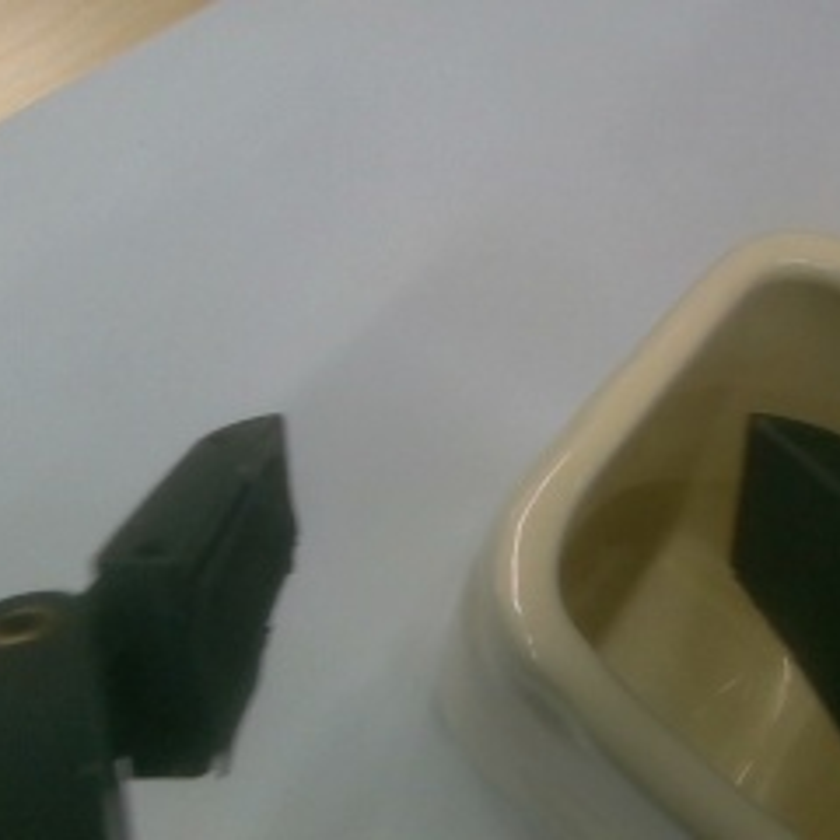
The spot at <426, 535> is 0.0 in above the table.
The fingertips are 3.4 in off the table.
